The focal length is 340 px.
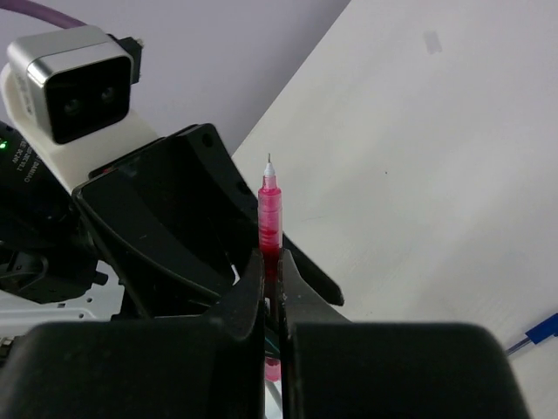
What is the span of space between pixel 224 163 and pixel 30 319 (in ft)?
1.114

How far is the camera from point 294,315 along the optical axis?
0.080m

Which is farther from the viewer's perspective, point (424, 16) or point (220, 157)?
point (424, 16)

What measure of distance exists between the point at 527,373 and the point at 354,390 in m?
0.321

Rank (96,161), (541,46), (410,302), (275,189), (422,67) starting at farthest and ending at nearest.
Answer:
(422,67)
(541,46)
(410,302)
(96,161)
(275,189)

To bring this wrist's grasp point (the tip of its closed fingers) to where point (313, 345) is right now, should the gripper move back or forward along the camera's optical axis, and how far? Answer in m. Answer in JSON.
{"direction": "back", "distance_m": 0.116}

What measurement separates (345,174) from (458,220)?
0.533 ft

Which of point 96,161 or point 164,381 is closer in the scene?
point 164,381

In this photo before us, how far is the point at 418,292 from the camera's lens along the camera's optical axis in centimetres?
34.1

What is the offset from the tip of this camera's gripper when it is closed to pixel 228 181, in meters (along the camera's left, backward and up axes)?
(0.025, -0.040, 0.037)

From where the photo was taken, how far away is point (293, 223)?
0.490m

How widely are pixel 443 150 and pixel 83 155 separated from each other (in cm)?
36.6

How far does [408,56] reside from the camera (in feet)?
1.595

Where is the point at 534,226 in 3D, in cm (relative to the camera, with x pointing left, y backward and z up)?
(-23.0, -30.2, -1.4)

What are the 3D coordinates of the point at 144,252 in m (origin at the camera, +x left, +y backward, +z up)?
(0.058, -0.148, -0.018)

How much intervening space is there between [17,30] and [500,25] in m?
0.639

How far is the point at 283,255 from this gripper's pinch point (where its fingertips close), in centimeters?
1.4

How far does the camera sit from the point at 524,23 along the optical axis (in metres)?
0.394

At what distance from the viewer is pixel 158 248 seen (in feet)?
0.500

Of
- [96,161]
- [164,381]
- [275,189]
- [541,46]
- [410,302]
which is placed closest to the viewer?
[164,381]

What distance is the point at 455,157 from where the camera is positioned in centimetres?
37.7

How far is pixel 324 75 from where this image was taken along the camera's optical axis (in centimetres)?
59.2

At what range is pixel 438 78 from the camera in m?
0.436

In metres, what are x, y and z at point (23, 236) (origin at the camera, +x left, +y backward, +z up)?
(0.158, -0.210, -0.016)

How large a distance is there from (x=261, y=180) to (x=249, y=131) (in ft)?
0.641

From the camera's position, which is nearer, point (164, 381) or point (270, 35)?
point (164, 381)

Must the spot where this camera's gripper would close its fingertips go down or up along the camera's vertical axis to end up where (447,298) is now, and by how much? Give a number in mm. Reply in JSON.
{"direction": "down", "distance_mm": 63}
